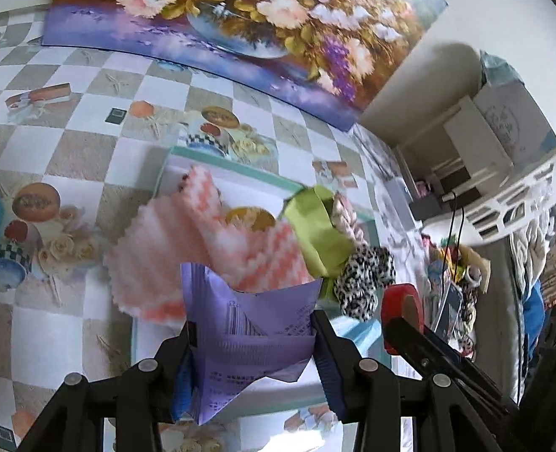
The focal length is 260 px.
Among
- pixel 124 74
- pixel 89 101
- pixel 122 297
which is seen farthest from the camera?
pixel 124 74

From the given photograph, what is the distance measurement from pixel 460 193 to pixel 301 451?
60.4cm

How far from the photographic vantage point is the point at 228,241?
174 mm

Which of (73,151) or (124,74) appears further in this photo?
(124,74)

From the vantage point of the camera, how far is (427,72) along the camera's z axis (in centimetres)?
45.7

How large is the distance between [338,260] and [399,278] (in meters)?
0.20

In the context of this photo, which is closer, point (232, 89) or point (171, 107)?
point (171, 107)

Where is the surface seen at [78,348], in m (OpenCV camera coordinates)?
(-0.151, 0.090, 0.136)

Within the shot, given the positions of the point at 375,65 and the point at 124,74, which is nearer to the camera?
the point at 124,74

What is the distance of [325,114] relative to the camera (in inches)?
17.96

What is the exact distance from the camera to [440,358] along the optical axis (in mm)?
111

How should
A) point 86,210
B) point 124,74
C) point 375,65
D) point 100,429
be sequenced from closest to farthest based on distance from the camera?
point 100,429 < point 86,210 < point 124,74 < point 375,65

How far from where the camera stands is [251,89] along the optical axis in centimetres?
38.5

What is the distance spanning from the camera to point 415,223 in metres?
0.48

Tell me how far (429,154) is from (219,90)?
2.347 ft

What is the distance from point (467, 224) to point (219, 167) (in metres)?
0.66

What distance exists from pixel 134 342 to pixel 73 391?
0.371 feet

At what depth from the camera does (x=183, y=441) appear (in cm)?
14.6

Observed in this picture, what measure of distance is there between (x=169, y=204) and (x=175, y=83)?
0.22 meters

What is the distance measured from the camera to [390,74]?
15.98 inches

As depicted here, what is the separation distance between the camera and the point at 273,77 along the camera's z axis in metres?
0.38

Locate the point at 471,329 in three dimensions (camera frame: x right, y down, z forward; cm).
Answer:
(51.8, 25.1, 49.6)

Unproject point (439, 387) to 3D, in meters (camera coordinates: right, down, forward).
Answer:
(0.052, 0.047, 0.057)
